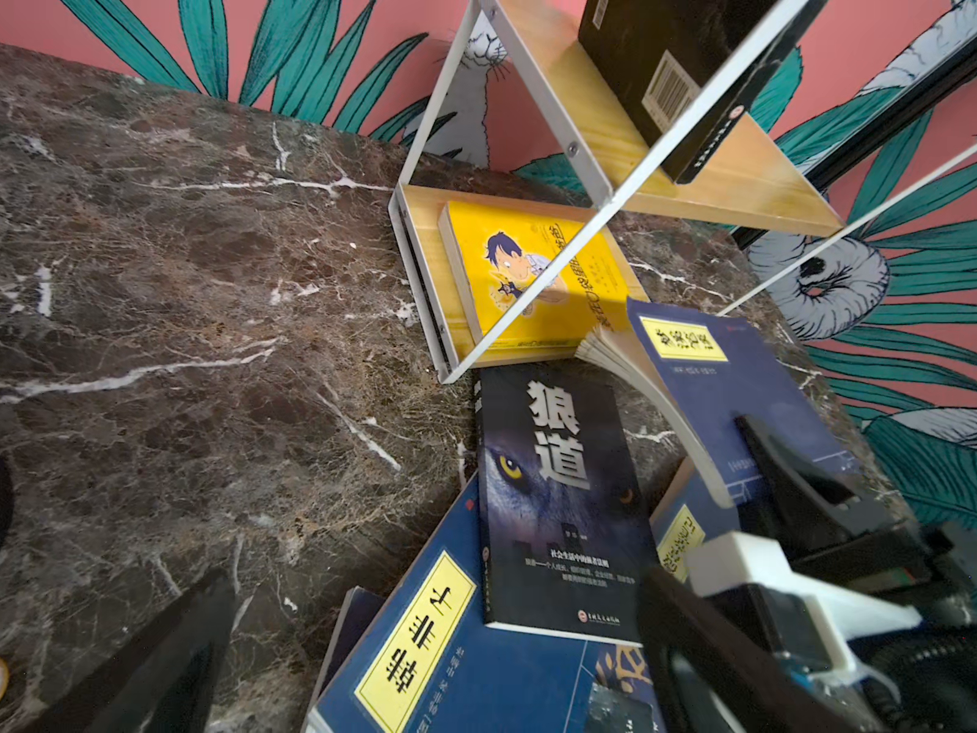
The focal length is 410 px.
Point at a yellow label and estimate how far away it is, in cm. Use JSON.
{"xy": [389, 691], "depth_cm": 21.1}
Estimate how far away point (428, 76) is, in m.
0.472
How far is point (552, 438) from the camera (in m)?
0.362
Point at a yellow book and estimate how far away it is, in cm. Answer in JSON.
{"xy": [502, 245], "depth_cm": 40.8}
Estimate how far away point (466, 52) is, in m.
0.461
